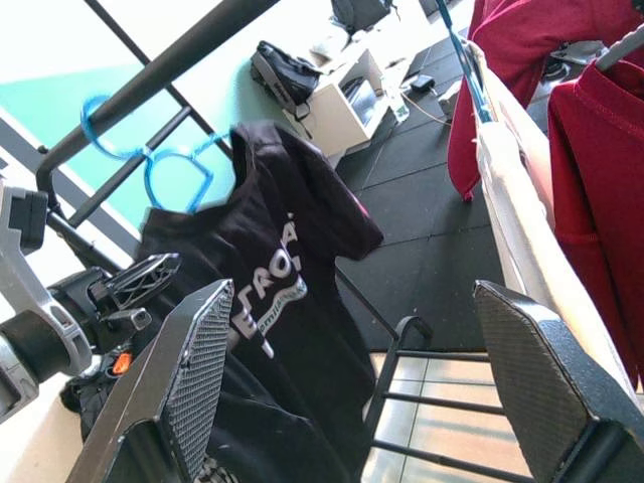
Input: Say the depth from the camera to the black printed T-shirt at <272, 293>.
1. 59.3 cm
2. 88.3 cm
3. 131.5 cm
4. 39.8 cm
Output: 1.
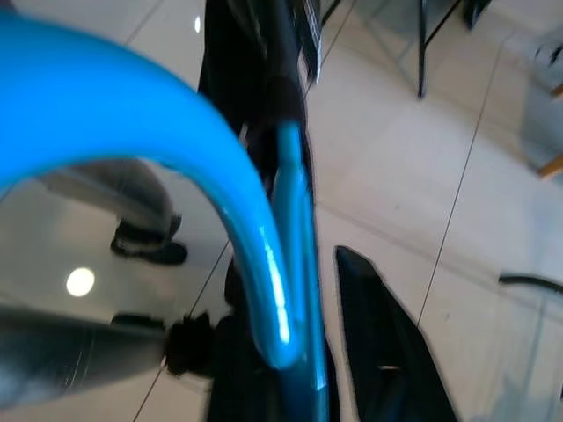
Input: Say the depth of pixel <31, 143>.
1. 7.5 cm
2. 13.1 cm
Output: 1.
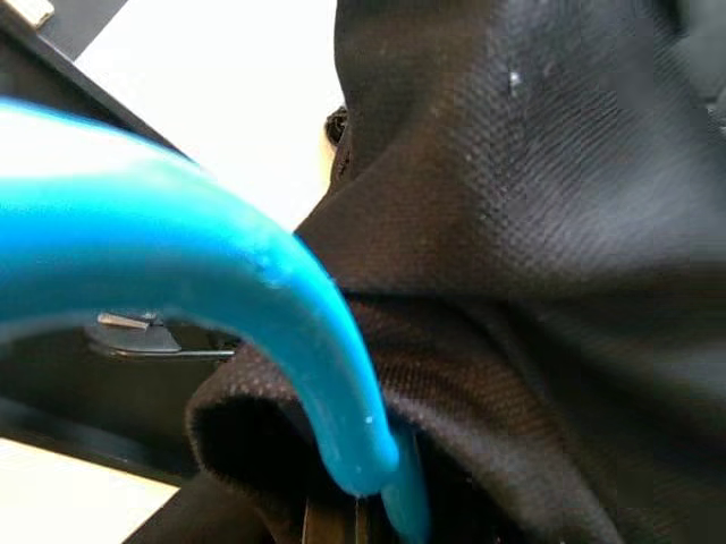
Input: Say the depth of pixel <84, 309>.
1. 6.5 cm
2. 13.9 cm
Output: 1.
